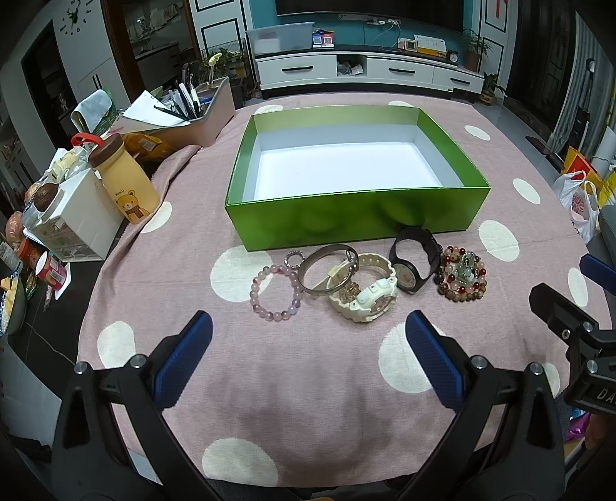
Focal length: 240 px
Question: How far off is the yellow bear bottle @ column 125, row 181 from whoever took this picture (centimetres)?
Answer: Looks like 26.0 cm.

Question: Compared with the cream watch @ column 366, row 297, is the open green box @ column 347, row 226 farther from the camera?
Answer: Yes.

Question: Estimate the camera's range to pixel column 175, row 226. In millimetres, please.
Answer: Estimated at 297 mm.

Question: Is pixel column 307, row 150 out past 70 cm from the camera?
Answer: No.

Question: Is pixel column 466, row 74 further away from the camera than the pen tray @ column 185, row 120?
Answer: Yes.

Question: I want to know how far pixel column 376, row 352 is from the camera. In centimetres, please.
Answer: 18.8 cm or so.

